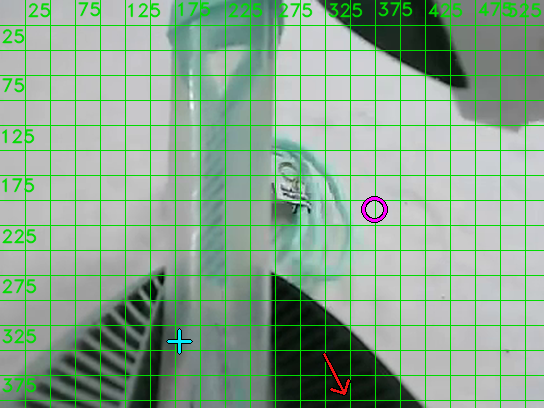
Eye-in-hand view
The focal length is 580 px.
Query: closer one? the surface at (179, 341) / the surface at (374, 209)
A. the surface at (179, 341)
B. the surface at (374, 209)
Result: A
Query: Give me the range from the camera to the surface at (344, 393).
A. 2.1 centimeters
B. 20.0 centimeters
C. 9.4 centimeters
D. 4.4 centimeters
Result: C
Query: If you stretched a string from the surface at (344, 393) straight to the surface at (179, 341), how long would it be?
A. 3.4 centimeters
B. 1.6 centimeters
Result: A
